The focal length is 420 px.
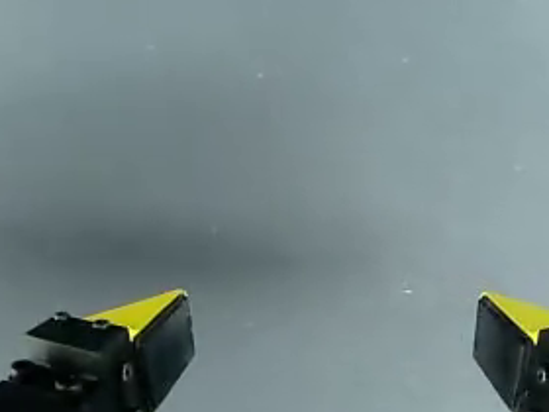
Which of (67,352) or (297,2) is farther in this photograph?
(297,2)

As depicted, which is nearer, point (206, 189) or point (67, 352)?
point (67, 352)

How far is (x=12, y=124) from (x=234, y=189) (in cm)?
13.2

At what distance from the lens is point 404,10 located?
0.215 metres

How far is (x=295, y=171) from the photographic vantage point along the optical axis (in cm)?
21.0

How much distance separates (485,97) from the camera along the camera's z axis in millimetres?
220

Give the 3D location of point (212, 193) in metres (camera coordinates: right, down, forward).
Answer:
(-0.031, -0.006, 0.207)

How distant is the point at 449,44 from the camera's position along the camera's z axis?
218 millimetres

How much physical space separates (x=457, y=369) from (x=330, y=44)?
8.10 inches

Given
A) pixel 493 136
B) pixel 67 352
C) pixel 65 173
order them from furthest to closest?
1. pixel 493 136
2. pixel 65 173
3. pixel 67 352

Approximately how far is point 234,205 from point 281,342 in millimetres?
76

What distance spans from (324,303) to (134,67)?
15.8 cm

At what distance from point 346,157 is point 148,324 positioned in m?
0.147

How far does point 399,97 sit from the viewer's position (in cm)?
21.5

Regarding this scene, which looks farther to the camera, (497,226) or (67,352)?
(497,226)

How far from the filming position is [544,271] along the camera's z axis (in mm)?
226

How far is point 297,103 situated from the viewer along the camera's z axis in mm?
210

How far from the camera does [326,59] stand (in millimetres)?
211

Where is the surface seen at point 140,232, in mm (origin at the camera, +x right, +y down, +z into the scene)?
(-68, 14, 204)

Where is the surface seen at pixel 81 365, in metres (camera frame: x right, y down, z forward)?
(-0.039, 0.033, 0.073)

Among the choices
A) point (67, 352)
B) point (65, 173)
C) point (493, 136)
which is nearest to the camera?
point (67, 352)

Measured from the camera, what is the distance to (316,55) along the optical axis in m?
0.210

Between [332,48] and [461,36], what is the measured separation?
0.084 m
